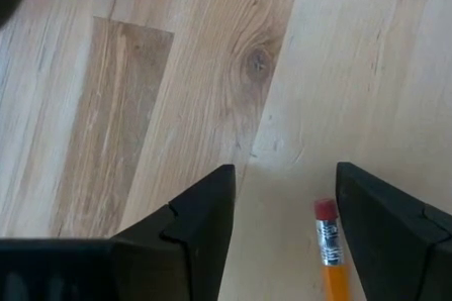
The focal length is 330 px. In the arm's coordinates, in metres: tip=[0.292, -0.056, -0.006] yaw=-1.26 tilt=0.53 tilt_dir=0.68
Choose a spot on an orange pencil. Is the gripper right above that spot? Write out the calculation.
Orange pencil: pixel (334, 269)
Where the gripper would land: (289, 179)
Error right in the image ~ 0.015 m
Error up in the image ~ -0.030 m
Image right, in the arm's axes = (cos(yaw), sin(yaw)) = (cos(-1.26), sin(-1.26)) = (0.306, -0.952)
Image up, in the arm's axes = (-sin(yaw), cos(yaw)) = (0.952, 0.306)
Move = error right * image right + error up * image up = 0.015 * (0.306, -0.952) + (-0.030) * (0.952, 0.306) = (-0.024, -0.023) m
Target = tip + move = (0.292, -0.056) + (-0.024, -0.023) = (0.268, -0.079) m
Length of the move = sqrt((-0.024)**2 + (-0.023)**2) = 0.033 m
Lined up (within 0.02 m)? 0.033 >= 0.02, so no
